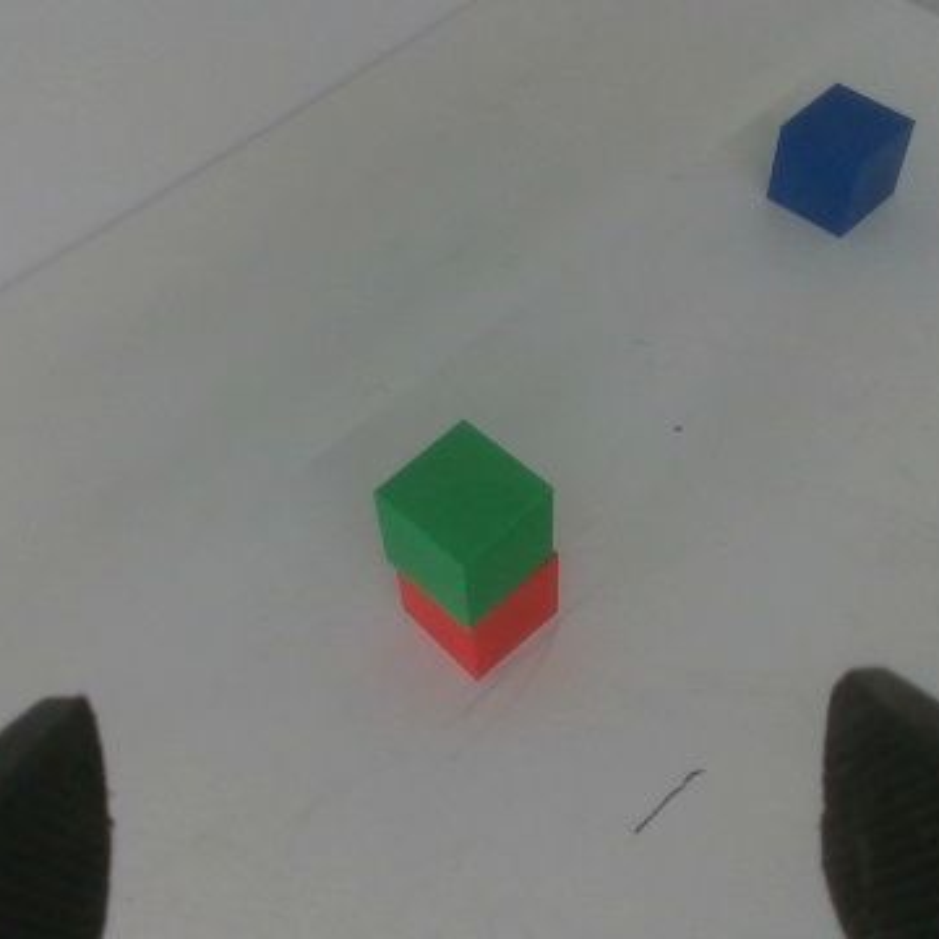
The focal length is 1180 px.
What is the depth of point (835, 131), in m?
0.65
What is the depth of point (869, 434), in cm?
58.4
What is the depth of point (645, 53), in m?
0.81
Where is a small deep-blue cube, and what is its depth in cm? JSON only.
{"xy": [843, 142], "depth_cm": 63.9}
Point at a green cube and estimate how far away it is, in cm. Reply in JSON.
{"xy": [468, 499], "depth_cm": 45.6}
